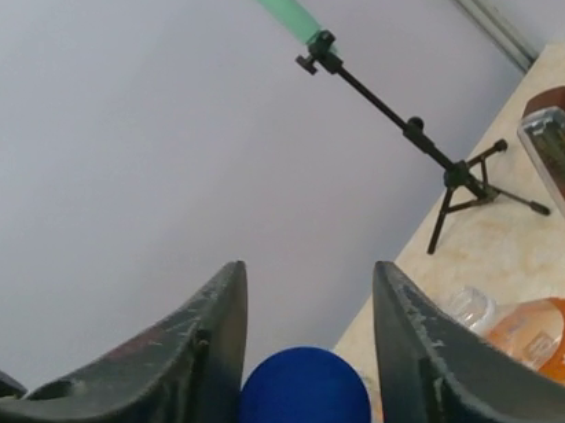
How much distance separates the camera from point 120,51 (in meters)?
0.796

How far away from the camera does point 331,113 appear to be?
880 millimetres

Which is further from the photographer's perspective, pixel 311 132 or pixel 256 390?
pixel 311 132

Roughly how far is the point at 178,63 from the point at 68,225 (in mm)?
261

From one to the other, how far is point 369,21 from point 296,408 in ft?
2.758

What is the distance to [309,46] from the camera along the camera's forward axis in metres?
0.704

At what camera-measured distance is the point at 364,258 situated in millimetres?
921

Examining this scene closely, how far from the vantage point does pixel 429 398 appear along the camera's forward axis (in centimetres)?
7.2

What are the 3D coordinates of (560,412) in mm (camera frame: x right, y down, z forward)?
(29, 21, 61)

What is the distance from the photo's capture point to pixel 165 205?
836mm

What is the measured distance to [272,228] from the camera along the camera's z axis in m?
0.879

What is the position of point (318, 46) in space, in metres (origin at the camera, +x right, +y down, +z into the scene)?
(0.043, -0.193, 0.685)

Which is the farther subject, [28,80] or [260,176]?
[260,176]

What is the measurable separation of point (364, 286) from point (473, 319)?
567 millimetres

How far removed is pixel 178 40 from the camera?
0.812 meters

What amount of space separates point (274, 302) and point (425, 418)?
82.6 cm

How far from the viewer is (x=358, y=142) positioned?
0.896m

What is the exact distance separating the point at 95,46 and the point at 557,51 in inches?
26.12

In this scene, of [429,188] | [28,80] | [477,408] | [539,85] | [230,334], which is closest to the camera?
[477,408]

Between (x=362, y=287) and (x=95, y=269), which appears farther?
(x=362, y=287)

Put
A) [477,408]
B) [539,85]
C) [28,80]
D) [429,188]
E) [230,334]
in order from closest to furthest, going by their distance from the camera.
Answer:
[477,408] → [230,334] → [28,80] → [539,85] → [429,188]

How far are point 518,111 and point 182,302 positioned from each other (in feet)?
1.837

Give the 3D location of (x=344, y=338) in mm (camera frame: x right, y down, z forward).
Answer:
(91, 183, 862)
